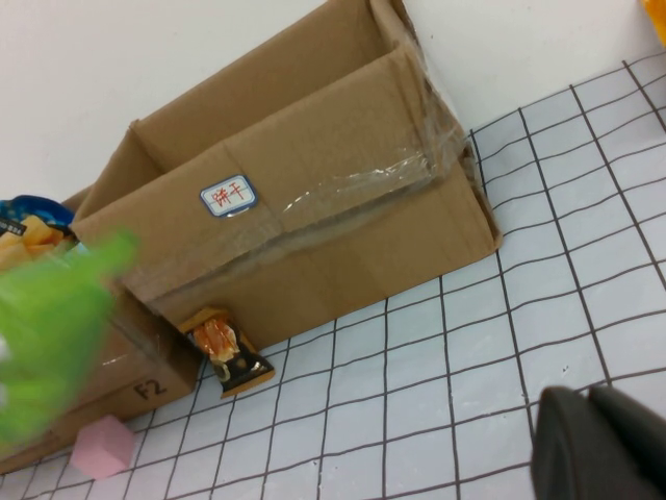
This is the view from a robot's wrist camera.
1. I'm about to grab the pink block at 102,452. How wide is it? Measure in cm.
4.7 cm.
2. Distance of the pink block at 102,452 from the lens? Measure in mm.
534 mm.
